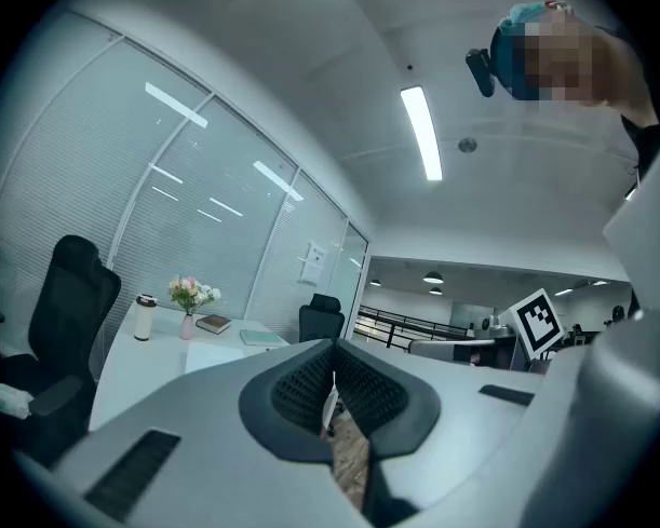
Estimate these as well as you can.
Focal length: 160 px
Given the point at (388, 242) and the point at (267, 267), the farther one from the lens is the point at (388, 242).
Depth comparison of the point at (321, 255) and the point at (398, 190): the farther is the point at (398, 190).
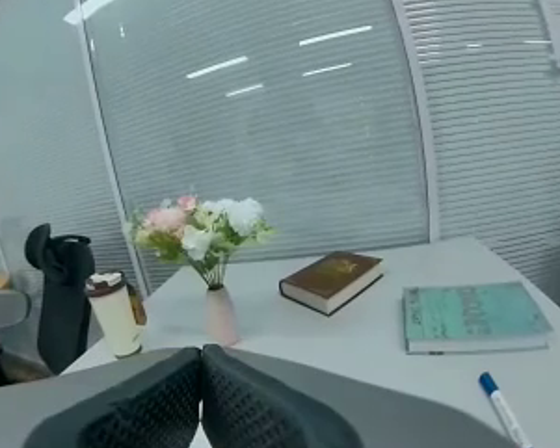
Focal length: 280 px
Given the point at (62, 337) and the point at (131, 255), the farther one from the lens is the point at (131, 255).
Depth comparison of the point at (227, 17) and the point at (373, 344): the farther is the point at (227, 17).
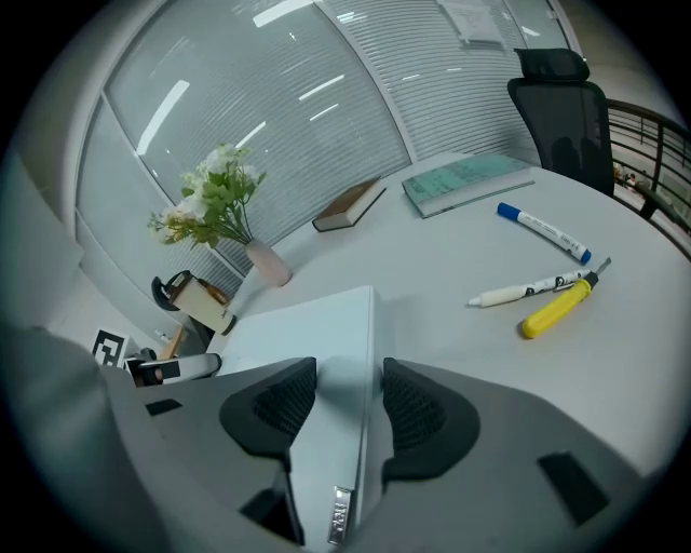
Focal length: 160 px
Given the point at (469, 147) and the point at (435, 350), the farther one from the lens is the point at (469, 147).
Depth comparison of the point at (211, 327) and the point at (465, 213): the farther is the point at (211, 327).
